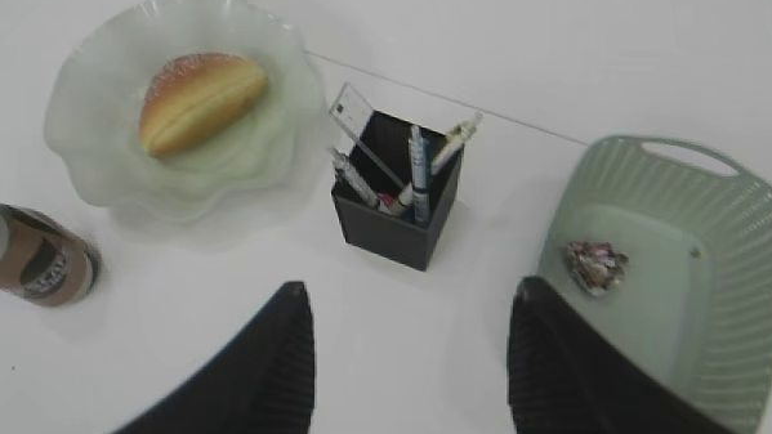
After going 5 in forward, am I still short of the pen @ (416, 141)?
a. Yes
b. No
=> a
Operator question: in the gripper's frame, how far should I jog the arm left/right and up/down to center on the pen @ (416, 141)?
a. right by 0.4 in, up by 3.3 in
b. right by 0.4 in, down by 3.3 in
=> b
